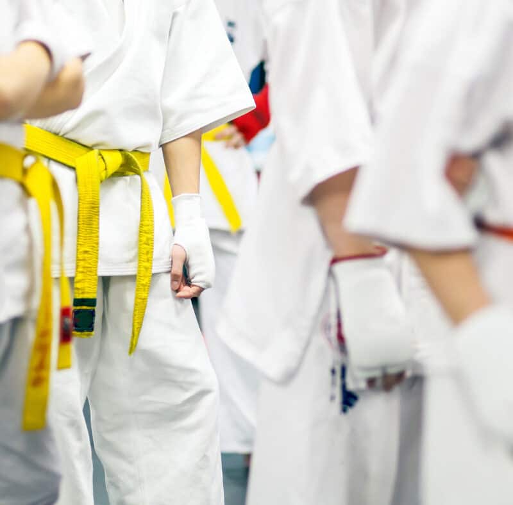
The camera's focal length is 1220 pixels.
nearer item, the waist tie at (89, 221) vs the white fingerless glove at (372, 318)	The white fingerless glove
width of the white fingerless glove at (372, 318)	0.09 metres
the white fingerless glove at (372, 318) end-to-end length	0.17 metres
